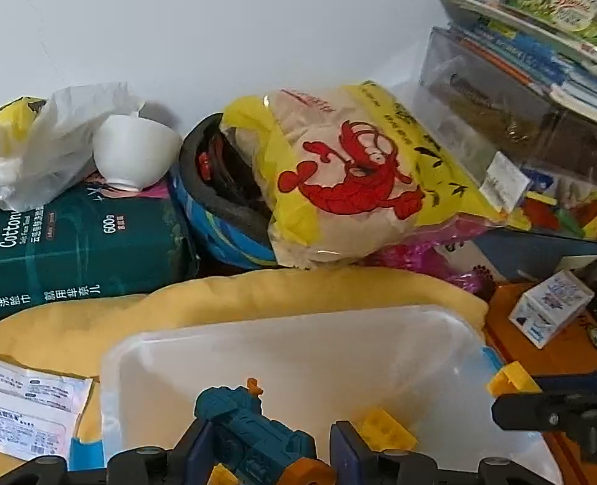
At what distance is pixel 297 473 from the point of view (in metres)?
0.11

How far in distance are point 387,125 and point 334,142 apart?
76mm

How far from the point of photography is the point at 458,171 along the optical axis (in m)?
0.49

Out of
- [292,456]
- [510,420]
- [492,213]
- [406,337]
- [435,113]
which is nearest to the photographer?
[292,456]

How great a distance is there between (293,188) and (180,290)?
5.52 inches

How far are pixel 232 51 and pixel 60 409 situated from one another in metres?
0.43

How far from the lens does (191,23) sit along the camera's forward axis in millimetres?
482

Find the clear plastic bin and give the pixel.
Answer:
(284, 358)

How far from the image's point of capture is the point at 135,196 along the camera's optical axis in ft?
1.56

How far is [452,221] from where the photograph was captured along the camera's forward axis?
17.99 inches

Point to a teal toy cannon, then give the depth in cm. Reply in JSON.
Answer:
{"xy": [256, 444], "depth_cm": 12.4}

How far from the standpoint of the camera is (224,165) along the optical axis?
48.6 cm

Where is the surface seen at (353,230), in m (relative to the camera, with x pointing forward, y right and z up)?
(0.406, 0.049, 0.011)

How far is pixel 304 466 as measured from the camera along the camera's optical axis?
11.5cm

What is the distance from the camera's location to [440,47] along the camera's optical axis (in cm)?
55.9

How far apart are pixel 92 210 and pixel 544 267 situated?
0.53 meters

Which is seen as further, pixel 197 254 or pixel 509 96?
pixel 197 254

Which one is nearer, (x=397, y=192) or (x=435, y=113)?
(x=397, y=192)

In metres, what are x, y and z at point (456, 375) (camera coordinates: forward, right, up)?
(0.337, 0.127, -0.100)
